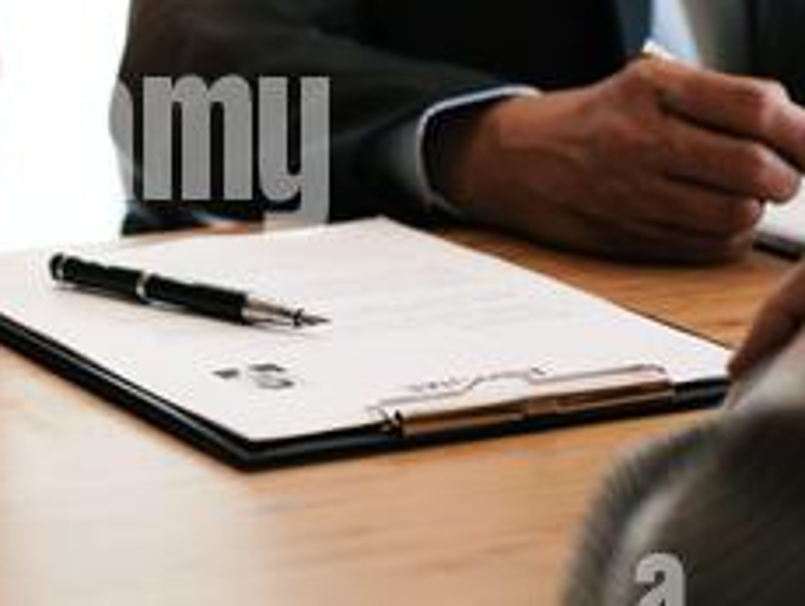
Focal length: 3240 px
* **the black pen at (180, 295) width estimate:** 1 cm.
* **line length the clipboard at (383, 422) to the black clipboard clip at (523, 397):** 6 cm.
